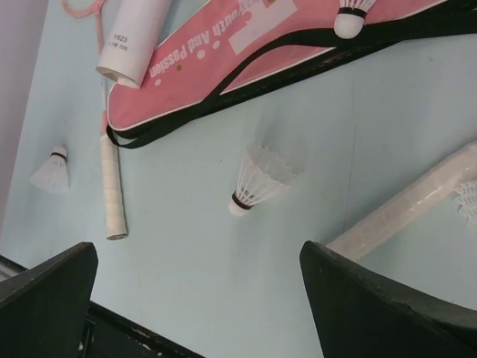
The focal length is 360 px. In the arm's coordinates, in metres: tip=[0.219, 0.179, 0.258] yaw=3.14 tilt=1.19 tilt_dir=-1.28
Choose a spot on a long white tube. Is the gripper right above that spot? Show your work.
Long white tube: at (468, 162)
Going straight down, the gripper lands at: (350, 266)
Gap right in the image ≈ 0.101 m
Gap up in the image ≈ 0.076 m
Image right, in the arm's axes = (cos(yaw), sin(yaw)) = (cos(3.14), sin(3.14)) = (-1.000, 0.002)
Image up, in the arm's axes = (-sin(yaw), cos(yaw)) = (-0.002, -1.000)
Move = gap right × image right + gap up × image up = 0.101 × (-1.000, 0.002) + 0.076 × (-0.002, -1.000) = (-0.101, -0.076) m
New position = tip + move = (0.219, 0.179) + (-0.101, -0.076) = (0.118, 0.103) m
Length of the move = √((-0.101)² + (-0.076)²) = 0.126 m
Lined up (within 0.02 m)? 0.126 ≥ 0.02, so no
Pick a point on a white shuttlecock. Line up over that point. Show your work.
White shuttlecock: at (266, 178)
Going straight down, the gripper lands at: (350, 266)
Gap right in the image ≈ -0.057 m
Gap up in the image ≈ 0.085 m
Image right, in the arm's axes = (cos(yaw), sin(yaw)) = (cos(3.14), sin(3.14)) = (-1.000, 0.002)
Image up, in the arm's axes = (-sin(yaw), cos(yaw)) = (-0.002, -1.000)
Move = gap right × image right + gap up × image up = -0.057 × (-1.000, 0.002) + 0.085 × (-0.002, -1.000) = (0.057, -0.085) m
New position = tip + move = (0.219, 0.179) + (0.057, -0.085) = (0.276, 0.094) m
Length of the move = √(0.057² + (-0.085)²) = 0.102 m
Lined up before moving (within 0.02 m)? 0.102 ≥ 0.02, so no
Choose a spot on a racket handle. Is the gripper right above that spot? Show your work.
Racket handle: at (116, 229)
Going straight down, the gripper lands at: (350, 266)
Gap right in the image ≈ -0.307 m
Gap up in the image ≈ 0.063 m
Image right, in the arm's axes = (cos(yaw), sin(yaw)) = (cos(3.14), sin(3.14)) = (-1.000, 0.002)
Image up, in the arm's axes = (-sin(yaw), cos(yaw)) = (-0.002, -1.000)
Move = gap right × image right + gap up × image up = -0.307 × (-1.000, 0.002) + 0.063 × (-0.002, -1.000) = (0.307, -0.064) m
New position = tip + move = (0.219, 0.179) + (0.307, -0.064) = (0.526, 0.115) m
Length of the move = √(0.307² + (-0.064)²) = 0.314 m
Lined up (within 0.02 m)? 0.314 ≥ 0.02, so no
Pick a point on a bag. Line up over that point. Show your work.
Bag: at (256, 41)
Going straight down, the gripper lands at: (350, 266)
Gap right in the image ≈ -0.073 m
Gap up in the image ≈ 0.259 m
Image right, in the arm's axes = (cos(yaw), sin(yaw)) = (cos(3.14), sin(3.14)) = (-1.000, 0.002)
Image up, in the arm's axes = (-sin(yaw), cos(yaw)) = (-0.002, -1.000)
Move = gap right × image right + gap up × image up = -0.073 × (-1.000, 0.002) + 0.259 × (-0.002, -1.000) = (0.072, -0.259) m
New position = tip + move = (0.219, 0.179) + (0.072, -0.259) = (0.291, -0.080) m
Length of the move = √(0.072² + (-0.259)²) = 0.269 m
Lined up before moving (within 0.02 m)? 0.269 ≥ 0.02, so no
